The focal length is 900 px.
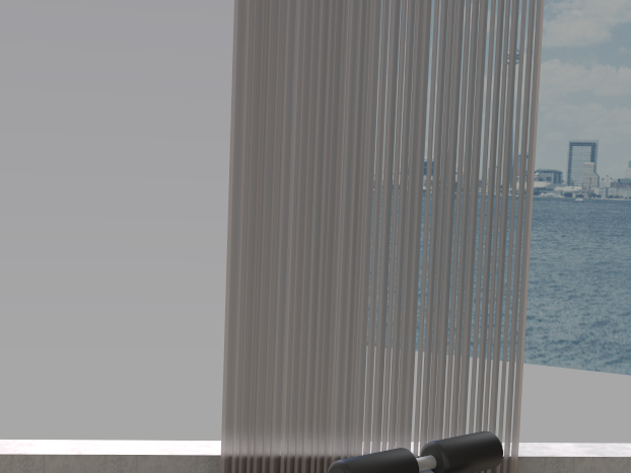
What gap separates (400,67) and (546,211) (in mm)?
29769

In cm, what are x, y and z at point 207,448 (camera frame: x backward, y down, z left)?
(-339, 80, 41)

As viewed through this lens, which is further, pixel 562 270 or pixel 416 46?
pixel 562 270

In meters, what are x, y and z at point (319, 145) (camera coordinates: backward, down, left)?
(-3.21, -0.32, -0.01)

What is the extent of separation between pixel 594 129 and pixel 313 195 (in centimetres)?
2983

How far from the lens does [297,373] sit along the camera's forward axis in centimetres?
328

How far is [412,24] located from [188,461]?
1787 millimetres

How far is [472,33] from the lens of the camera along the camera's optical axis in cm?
325

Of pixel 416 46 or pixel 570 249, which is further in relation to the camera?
pixel 570 249

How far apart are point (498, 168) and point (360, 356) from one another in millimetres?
846

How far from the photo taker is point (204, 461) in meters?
3.30

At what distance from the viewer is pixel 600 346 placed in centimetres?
3141

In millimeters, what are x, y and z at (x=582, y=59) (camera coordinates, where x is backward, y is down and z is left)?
(-31272, -6094, -9179)

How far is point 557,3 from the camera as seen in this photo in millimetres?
31548

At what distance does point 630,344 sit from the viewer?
1222 inches

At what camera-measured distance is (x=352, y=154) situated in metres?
3.27

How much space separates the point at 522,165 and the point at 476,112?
26cm

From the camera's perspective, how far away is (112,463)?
3.26 meters

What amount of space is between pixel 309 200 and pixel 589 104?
98.0 feet

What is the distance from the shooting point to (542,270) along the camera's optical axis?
3208cm
